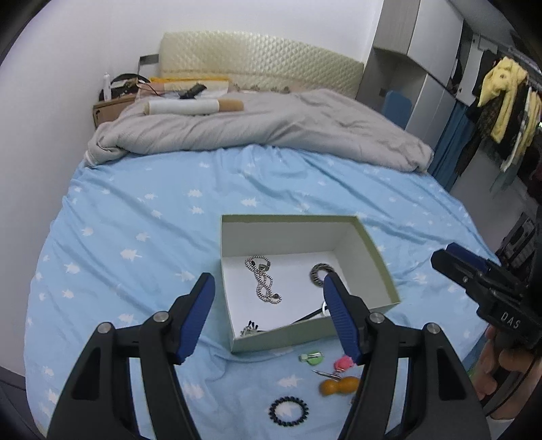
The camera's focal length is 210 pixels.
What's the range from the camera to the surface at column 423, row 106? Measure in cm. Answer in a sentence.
The surface at column 423, row 106 is at a depth of 133cm.
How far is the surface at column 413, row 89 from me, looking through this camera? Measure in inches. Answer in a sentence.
The camera sees the surface at column 413, row 89 at a depth of 51in.
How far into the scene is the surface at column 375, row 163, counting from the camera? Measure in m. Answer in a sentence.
The distance from the camera to the surface at column 375, row 163 is 0.79m.
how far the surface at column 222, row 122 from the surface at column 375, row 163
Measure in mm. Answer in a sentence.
The estimated distance from the surface at column 375, row 163 to the surface at column 222, row 122 is 639mm.
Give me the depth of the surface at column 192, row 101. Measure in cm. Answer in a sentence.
The distance between the lens and the surface at column 192, row 101 is 70cm.
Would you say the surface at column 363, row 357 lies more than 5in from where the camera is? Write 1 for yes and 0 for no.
0
